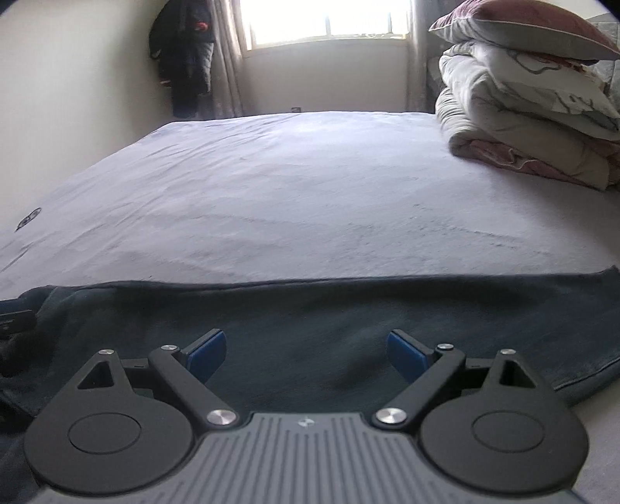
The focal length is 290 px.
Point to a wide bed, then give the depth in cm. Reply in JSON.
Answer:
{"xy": [295, 186], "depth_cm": 47.5}

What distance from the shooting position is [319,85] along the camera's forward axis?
6.142 feet

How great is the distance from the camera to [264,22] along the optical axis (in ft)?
5.589

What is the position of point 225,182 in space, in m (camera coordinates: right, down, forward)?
(-0.156, -0.157, 0.526)

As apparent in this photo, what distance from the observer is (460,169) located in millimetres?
493

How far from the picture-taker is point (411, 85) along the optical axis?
5.433 ft

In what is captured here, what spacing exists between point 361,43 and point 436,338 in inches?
86.00

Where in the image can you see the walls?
(77, 77)

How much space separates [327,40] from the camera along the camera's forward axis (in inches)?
65.09

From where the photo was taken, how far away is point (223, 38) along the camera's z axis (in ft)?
5.406

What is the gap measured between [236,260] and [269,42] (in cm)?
232.4

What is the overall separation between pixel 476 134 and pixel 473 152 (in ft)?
0.140

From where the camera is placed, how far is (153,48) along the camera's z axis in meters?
1.498

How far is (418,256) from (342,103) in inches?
79.32

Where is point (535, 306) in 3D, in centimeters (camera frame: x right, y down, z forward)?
(21.5, 4.0, 20.6)

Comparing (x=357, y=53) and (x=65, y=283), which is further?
(x=357, y=53)

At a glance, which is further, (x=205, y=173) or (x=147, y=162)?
(x=147, y=162)

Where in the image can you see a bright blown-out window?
[329,19]

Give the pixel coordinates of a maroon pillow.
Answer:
(534, 27)

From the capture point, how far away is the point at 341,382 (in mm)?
184

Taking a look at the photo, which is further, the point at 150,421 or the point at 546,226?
the point at 546,226
